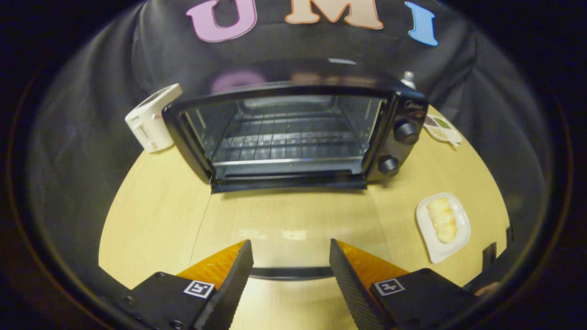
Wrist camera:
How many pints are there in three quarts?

There are six pints in three quarts.

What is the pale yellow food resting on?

The pale yellow food is on a small white dish on the table.

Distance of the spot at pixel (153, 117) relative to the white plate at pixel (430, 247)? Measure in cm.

62.6

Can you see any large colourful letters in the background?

Yes, there are some.

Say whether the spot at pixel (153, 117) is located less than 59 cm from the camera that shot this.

Yes.

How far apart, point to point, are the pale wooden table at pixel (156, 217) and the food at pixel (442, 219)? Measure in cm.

57.8

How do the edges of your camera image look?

Dark and curved, like a fisheye view.

